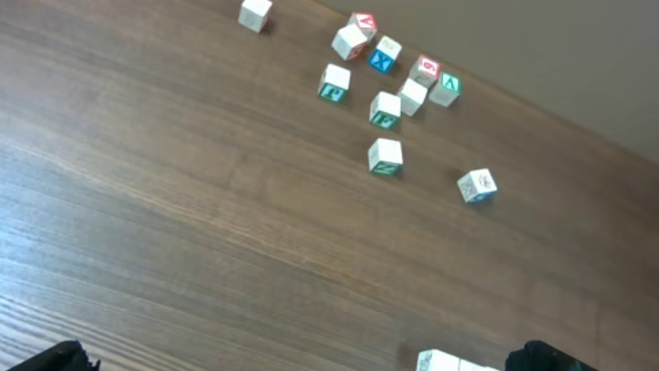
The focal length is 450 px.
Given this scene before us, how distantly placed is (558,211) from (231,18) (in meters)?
0.514

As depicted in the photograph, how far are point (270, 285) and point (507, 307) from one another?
288 mm

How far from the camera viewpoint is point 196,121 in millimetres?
492

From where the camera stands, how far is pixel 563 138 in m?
0.707

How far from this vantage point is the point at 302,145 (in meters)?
0.528

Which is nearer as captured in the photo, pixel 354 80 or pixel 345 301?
pixel 345 301

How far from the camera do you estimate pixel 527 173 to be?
64.3 centimetres

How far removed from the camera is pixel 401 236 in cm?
51.8

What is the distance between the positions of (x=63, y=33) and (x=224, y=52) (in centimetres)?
17.9

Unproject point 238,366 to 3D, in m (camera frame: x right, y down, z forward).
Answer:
(-0.083, 0.164, 0.391)

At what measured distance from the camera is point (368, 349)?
0.441 m

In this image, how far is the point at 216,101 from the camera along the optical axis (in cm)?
51.3

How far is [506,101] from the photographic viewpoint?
69.9 centimetres

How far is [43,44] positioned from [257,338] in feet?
1.271

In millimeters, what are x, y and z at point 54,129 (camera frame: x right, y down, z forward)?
(-275, -56, 430)

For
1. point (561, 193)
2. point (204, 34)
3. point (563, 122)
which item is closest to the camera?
point (204, 34)

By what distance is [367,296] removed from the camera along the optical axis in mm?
468

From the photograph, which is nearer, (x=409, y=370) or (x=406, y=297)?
(x=409, y=370)

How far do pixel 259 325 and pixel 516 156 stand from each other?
444mm

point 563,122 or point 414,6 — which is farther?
point 563,122

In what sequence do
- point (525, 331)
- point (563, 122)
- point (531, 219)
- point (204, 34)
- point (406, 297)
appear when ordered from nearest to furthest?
point (406, 297), point (525, 331), point (204, 34), point (531, 219), point (563, 122)

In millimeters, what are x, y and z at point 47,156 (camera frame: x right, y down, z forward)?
(-273, -28, 415)

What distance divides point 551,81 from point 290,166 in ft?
1.413
